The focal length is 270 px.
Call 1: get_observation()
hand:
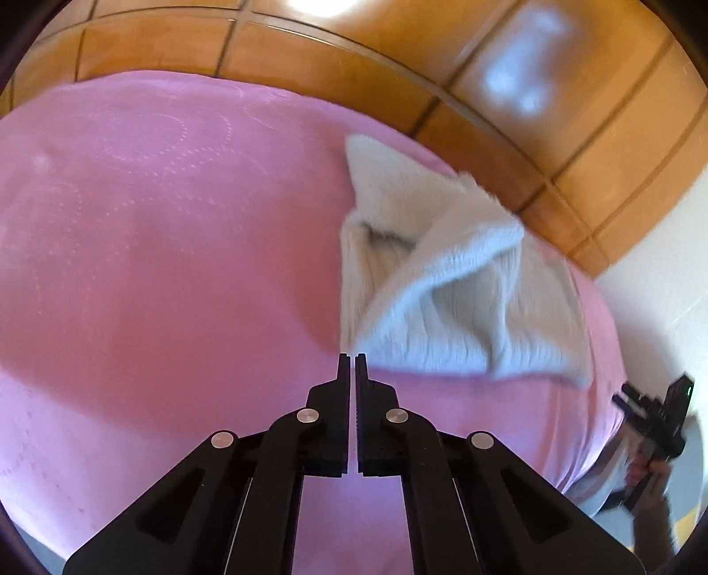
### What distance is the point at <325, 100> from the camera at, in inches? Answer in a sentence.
It's about 15.6 inches away.

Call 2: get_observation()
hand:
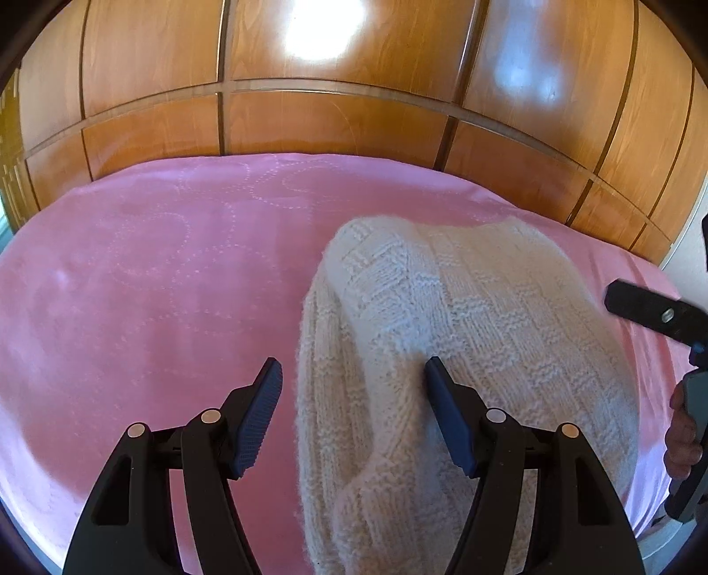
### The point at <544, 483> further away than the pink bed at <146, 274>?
Nope

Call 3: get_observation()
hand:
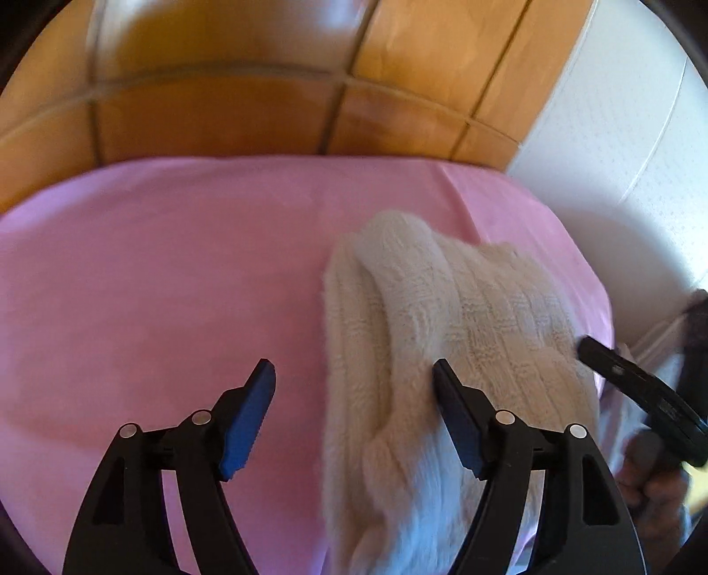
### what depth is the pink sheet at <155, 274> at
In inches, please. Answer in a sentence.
It's roughly 7.6 inches from the lens.

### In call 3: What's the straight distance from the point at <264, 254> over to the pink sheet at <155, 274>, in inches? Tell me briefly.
Somewhere around 4.2 inches.

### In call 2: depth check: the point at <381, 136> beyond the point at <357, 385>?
Yep

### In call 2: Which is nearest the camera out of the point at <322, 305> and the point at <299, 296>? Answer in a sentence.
The point at <322, 305> sits closer.

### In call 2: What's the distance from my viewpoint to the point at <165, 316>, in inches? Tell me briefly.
Estimated at 6.5 inches.

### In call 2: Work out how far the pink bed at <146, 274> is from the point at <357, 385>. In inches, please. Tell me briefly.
Straight line: 8.2 inches.

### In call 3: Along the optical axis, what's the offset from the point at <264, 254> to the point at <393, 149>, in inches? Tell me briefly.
About 11.2 inches further away.

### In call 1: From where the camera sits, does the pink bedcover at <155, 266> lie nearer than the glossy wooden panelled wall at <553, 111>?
Yep

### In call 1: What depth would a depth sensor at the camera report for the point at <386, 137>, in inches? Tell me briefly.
Looks like 15.9 inches.

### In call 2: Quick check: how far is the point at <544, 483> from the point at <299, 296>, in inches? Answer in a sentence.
The distance is about 7.1 inches.

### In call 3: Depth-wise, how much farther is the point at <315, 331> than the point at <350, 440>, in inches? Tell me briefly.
4.1 inches more distance.

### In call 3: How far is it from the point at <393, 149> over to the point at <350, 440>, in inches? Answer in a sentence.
It comes to 22.7 inches.

